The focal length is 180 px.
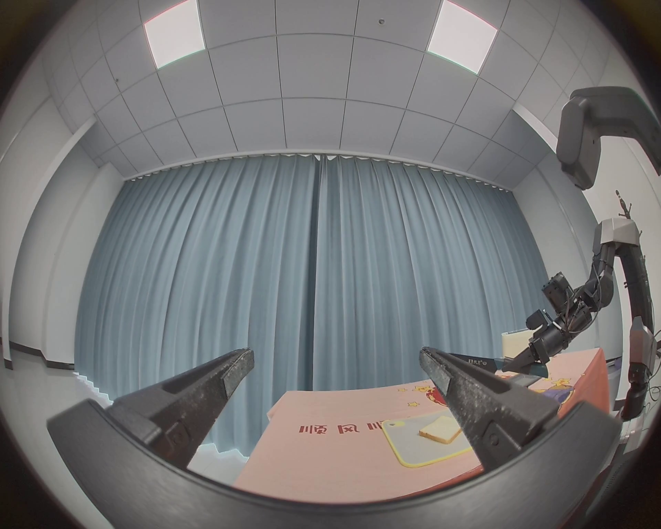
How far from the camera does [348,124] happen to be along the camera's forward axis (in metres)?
1.56

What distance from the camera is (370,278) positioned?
1339 mm

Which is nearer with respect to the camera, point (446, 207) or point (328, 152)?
point (446, 207)

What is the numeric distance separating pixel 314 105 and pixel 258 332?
79.83 inches

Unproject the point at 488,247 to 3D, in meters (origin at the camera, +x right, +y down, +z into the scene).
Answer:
(1.714, -0.175, 1.576)

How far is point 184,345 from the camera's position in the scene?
104.8 cm

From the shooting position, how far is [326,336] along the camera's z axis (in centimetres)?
116.8

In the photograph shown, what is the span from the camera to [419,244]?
1518mm

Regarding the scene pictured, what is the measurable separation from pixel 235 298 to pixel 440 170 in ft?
8.92

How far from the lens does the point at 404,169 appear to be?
190.4cm

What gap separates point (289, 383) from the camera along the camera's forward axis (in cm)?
101.6

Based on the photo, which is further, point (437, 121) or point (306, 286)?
point (437, 121)

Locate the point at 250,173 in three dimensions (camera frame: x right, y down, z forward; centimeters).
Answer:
(-86.5, -97.2, 170.8)

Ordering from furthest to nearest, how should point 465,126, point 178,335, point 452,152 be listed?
point 452,152
point 465,126
point 178,335

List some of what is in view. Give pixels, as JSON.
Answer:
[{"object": "bread", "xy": [441, 430]}]

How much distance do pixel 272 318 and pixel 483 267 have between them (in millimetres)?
1989

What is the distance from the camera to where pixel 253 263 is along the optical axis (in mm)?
1318

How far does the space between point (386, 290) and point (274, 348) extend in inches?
35.91
